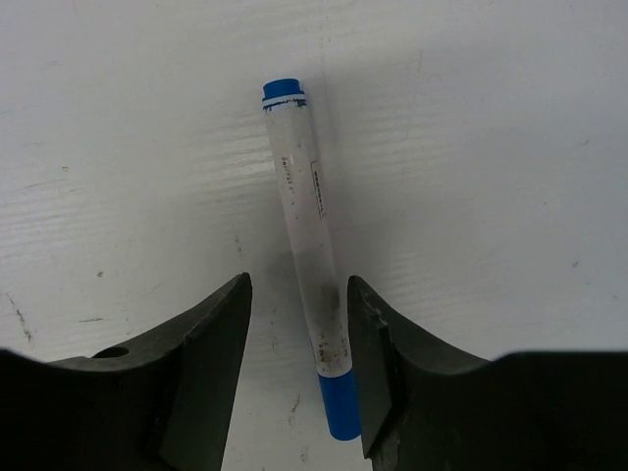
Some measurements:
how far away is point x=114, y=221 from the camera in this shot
0.155 m
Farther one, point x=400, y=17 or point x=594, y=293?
point x=594, y=293
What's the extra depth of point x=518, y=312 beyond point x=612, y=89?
0.022 m
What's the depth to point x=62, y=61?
0.141 m
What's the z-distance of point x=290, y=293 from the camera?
0.160 m
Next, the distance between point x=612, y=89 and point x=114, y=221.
0.195 m
